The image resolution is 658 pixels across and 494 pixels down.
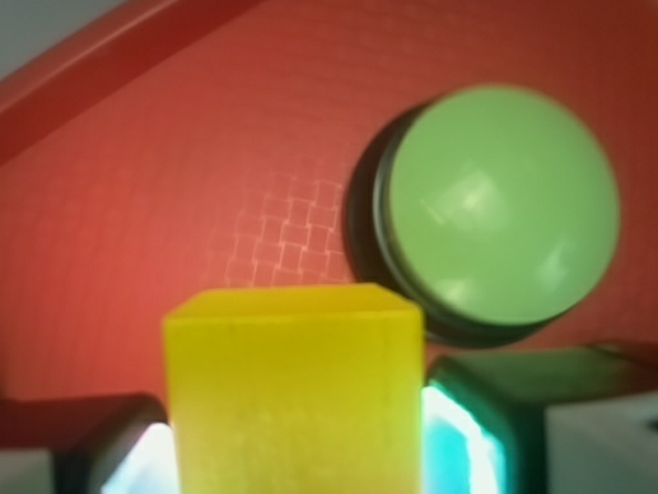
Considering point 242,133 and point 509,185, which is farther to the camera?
point 242,133

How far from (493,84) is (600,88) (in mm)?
48

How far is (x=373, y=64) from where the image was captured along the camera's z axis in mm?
164

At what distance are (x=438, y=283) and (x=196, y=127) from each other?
10.1 cm

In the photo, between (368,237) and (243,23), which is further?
(243,23)

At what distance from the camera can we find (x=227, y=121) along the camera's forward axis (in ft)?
0.501

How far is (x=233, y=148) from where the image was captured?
151 mm

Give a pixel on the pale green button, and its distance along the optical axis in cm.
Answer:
[500,214], 11.8 cm

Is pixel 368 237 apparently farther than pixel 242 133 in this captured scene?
No

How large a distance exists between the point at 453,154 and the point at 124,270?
0.113m

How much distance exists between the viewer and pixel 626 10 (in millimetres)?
185

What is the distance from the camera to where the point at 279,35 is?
16.1 centimetres

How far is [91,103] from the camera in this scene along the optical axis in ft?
0.486

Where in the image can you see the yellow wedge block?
(294, 427)

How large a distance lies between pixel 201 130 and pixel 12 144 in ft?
0.228

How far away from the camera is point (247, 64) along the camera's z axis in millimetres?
158

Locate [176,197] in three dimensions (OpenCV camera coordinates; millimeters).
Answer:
(-54, -18, 146)

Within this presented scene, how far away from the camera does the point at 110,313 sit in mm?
138

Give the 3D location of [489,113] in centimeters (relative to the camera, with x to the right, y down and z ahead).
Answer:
(4.6, -3.8, 12.3)
